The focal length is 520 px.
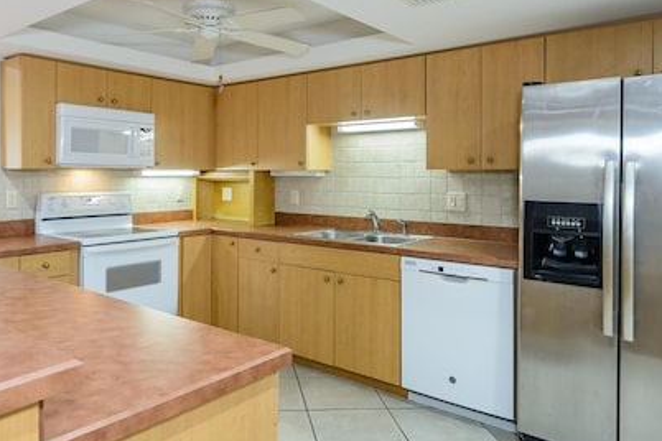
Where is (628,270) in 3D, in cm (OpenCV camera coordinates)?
(120, 19, 235)

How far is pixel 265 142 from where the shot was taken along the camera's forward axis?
404 centimetres

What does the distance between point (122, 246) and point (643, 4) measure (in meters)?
3.16

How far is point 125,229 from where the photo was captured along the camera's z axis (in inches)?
148

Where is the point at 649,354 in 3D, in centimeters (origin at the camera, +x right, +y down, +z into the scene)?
(128, 53, 237)

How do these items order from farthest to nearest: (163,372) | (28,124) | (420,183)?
1. (420,183)
2. (28,124)
3. (163,372)

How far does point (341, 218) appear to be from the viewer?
409cm

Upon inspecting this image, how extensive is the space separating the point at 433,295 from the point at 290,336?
43.4 inches

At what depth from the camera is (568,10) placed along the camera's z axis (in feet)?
8.43

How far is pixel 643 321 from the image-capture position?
2376 mm

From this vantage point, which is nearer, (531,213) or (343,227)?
(531,213)

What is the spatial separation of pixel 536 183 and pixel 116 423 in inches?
86.7

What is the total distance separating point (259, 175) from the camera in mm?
4264

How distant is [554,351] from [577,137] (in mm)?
974

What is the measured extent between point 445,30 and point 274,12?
98 centimetres

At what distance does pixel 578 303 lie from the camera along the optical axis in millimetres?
2502

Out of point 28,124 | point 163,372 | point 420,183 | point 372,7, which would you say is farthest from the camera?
point 420,183

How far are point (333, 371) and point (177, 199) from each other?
81.9 inches

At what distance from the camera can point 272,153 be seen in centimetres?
401

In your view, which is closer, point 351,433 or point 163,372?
point 163,372

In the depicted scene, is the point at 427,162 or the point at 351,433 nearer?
the point at 351,433

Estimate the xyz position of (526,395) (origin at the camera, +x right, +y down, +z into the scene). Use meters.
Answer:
(0.89, 0.81, 2.67)

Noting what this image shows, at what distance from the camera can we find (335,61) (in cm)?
351
